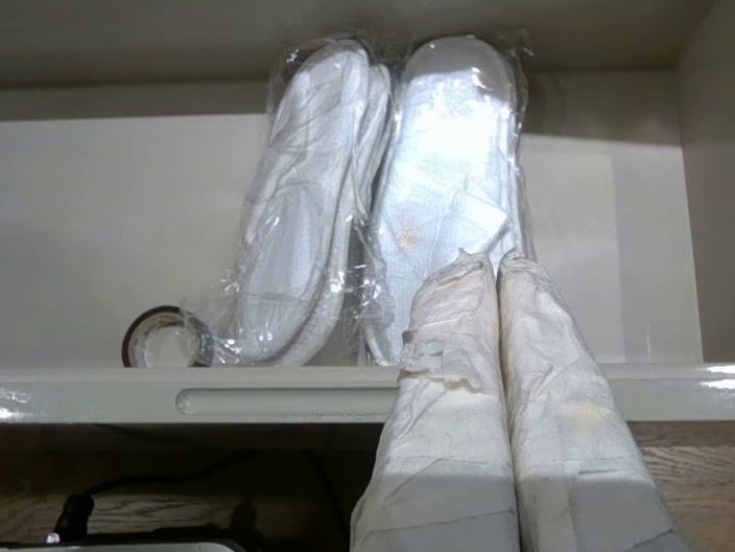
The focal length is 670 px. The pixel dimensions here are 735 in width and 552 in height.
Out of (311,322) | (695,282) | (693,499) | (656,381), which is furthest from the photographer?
(693,499)

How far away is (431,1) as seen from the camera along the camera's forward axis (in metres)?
0.485

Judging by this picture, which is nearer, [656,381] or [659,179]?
[656,381]

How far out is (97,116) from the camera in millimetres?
605

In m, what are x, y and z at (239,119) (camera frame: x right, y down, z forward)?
(-0.103, -0.129, 0.585)

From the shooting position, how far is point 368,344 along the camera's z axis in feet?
1.417

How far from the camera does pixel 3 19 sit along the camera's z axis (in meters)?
0.530

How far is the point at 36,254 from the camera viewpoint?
1.885ft

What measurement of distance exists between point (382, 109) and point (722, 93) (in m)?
0.231

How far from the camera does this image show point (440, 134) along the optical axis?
0.506 m

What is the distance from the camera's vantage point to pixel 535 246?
51.4 cm

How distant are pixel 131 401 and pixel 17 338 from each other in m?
0.272

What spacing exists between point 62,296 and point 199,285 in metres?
0.111

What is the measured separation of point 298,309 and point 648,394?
191 millimetres

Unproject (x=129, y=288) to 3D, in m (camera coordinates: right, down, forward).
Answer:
(-0.184, 0.011, 0.553)

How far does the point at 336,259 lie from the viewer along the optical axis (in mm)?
399

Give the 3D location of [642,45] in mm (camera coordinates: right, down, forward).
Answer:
(215, -179, 515)

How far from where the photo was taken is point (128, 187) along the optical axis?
0.581 meters

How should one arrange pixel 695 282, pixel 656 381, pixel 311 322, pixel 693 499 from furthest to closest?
pixel 693 499
pixel 695 282
pixel 311 322
pixel 656 381

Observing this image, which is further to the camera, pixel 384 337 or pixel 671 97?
pixel 671 97

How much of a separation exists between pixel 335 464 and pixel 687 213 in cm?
56.4

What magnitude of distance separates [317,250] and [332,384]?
0.347ft

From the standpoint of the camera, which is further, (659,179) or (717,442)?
(717,442)
